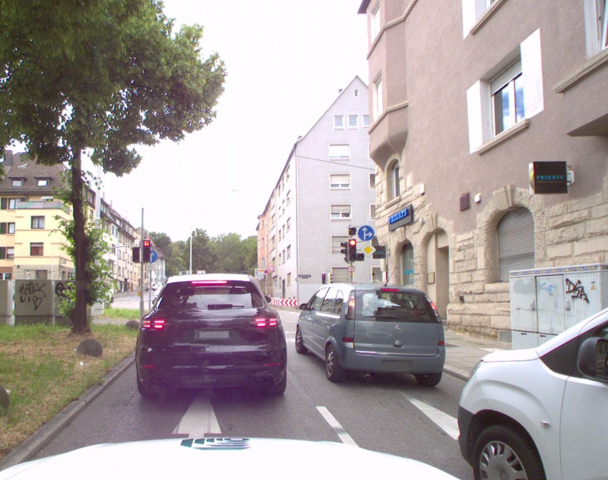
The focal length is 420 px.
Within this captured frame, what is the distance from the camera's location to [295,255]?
39071mm

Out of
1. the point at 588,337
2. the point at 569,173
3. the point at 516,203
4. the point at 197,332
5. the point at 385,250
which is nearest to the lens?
the point at 588,337

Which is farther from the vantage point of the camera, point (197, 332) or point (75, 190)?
point (75, 190)

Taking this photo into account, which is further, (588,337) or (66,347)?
(66,347)

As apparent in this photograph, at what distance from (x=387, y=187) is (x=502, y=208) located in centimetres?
724

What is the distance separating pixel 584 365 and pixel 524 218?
9346 mm

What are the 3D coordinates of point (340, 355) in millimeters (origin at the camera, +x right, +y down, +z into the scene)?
(510, 1758, 6582)

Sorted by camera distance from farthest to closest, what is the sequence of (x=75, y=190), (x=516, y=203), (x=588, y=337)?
1. (x=516, y=203)
2. (x=75, y=190)
3. (x=588, y=337)

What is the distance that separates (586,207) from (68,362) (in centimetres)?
978

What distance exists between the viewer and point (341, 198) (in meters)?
38.4

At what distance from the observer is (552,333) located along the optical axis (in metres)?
2.80

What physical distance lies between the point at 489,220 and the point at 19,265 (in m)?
46.2

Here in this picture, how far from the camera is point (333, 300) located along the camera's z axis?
286 inches

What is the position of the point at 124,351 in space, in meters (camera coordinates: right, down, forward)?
(-3.70, 2.27, 7.97)

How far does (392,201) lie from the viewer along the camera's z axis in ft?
58.0

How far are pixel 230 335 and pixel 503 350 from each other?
2.71 metres

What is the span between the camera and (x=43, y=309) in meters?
11.0

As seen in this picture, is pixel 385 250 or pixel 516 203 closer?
pixel 516 203

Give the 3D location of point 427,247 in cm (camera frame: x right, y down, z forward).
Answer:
(393, 32, 1536)

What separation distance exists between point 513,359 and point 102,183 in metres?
9.21

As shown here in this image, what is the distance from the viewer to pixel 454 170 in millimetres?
13593

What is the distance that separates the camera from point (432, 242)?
49.5ft

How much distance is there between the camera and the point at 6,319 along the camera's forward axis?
1072cm
